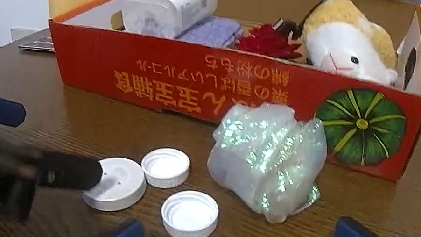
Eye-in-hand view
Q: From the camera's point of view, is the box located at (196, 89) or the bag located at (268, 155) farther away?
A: The box
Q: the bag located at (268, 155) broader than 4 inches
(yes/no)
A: No
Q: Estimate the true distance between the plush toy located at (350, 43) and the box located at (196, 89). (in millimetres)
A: 121 millimetres
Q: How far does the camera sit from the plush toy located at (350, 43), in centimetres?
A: 24.9 centimetres
